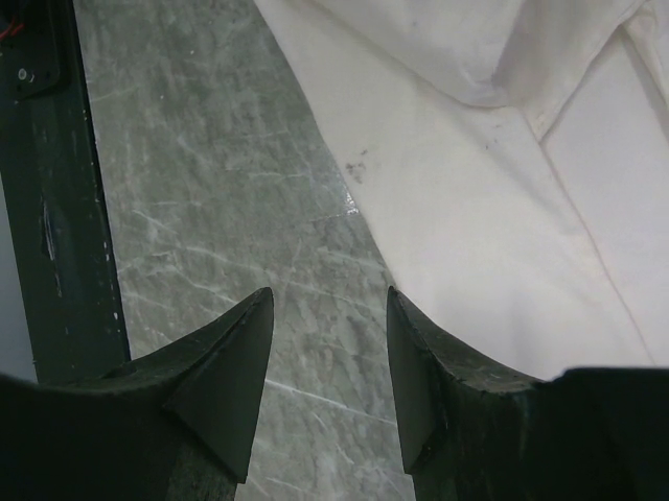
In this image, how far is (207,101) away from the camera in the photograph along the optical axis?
0.32 meters

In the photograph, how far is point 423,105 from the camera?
0.25 meters

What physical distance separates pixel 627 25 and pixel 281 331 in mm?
280

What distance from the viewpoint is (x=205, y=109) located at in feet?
1.05

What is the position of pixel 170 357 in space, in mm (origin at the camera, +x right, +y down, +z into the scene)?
(-36, 23, 86)

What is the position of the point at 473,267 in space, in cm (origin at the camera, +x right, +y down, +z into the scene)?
(7.9, 1.2, 24.9)

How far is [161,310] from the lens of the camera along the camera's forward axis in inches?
13.60

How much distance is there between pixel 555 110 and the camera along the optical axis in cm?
22.9

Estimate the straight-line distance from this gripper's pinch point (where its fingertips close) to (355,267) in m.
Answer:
0.13

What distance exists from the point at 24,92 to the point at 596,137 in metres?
0.47

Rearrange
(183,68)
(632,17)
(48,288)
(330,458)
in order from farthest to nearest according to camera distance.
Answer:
(48,288)
(183,68)
(330,458)
(632,17)

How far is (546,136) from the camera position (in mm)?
232

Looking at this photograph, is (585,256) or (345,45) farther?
(345,45)

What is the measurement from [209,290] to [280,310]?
0.214ft

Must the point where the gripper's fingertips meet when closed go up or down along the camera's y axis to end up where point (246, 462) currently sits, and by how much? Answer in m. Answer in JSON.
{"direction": "down", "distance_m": 0.040}

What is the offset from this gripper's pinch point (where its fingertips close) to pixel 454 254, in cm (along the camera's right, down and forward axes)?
(7.4, -1.5, 10.2)

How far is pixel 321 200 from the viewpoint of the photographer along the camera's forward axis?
0.29 meters

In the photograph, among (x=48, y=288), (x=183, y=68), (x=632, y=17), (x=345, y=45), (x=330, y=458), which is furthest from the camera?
(x=48, y=288)

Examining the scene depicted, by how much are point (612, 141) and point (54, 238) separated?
0.45 metres

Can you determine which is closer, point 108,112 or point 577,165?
point 577,165

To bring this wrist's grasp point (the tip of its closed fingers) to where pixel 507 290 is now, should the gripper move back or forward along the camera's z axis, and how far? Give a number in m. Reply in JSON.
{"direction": "forward", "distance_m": 0.095}

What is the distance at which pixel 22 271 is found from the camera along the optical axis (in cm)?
39.7

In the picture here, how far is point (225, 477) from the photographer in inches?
3.63

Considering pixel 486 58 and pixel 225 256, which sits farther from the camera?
pixel 225 256

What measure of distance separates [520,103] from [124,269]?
0.33 meters

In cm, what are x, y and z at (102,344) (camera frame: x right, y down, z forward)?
(-21.7, 8.7, 36.9)

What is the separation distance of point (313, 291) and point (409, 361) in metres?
0.20
